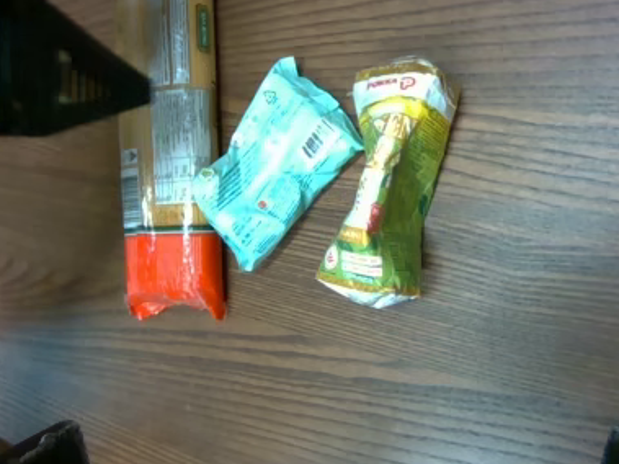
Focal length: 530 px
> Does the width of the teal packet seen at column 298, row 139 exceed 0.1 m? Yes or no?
No.
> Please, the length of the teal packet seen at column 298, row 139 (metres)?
0.114 m.
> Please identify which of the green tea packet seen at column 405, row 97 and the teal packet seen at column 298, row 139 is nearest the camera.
The green tea packet.
